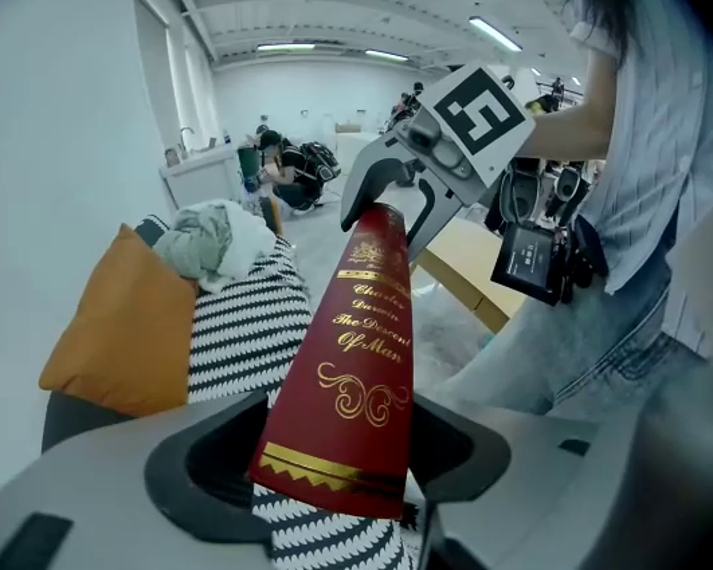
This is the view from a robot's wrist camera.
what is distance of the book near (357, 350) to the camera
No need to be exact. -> Looks like 9 cm.
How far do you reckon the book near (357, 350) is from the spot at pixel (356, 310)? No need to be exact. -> 2 cm
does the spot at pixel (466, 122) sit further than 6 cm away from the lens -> Yep
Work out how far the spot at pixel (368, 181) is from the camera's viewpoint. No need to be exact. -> Close to 20 cm.
